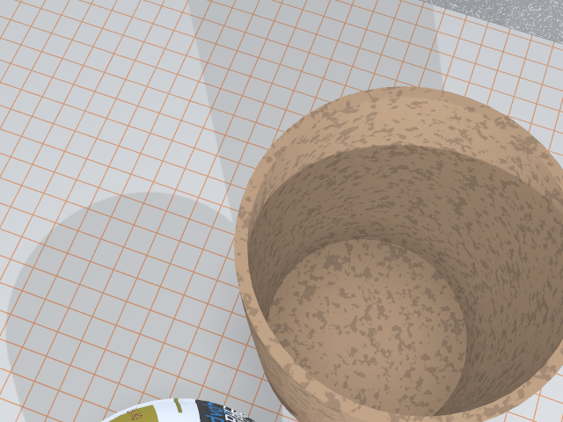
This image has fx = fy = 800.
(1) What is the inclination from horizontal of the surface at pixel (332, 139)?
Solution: approximately 89°
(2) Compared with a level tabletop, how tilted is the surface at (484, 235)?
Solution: approximately 88°
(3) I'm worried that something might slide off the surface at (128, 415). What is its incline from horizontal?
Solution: approximately 83°
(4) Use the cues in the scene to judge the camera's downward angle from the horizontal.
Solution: approximately 70°
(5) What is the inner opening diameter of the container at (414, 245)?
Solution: approximately 12.6 centimetres
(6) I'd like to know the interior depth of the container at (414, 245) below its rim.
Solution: approximately 16.4 centimetres
